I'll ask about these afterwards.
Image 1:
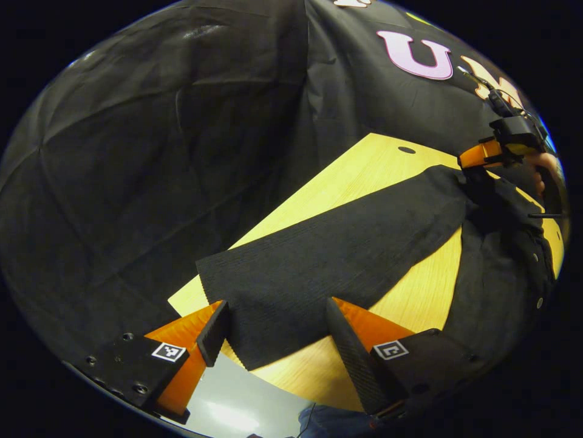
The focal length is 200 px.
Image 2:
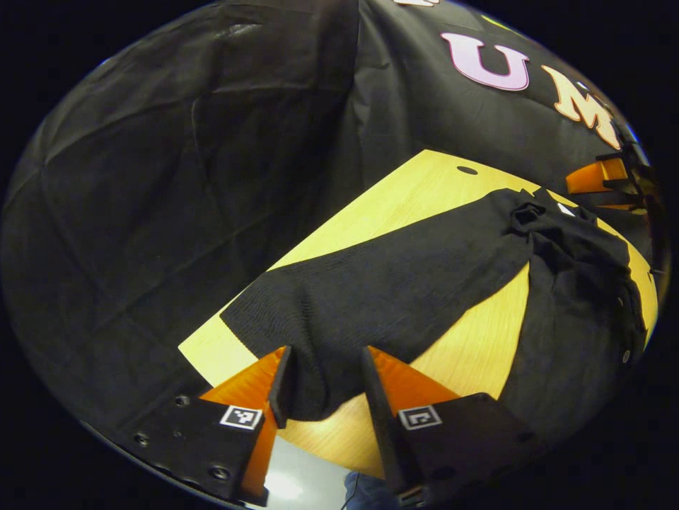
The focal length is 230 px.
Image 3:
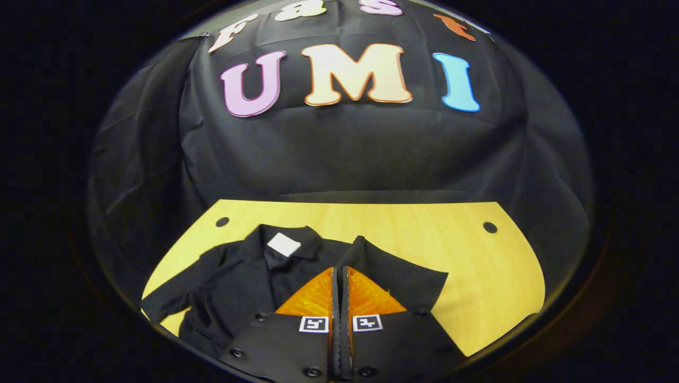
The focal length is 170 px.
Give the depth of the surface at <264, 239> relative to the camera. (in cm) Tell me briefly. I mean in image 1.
About 20.9 cm.
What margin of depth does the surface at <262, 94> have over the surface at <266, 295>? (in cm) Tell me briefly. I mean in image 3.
Approximately 21.0 cm.
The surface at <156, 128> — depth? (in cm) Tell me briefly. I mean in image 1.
Depth: 25.3 cm.
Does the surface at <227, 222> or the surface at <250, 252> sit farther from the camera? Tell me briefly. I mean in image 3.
The surface at <227, 222> is more distant.
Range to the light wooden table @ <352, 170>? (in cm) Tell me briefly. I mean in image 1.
34.4 cm or so.
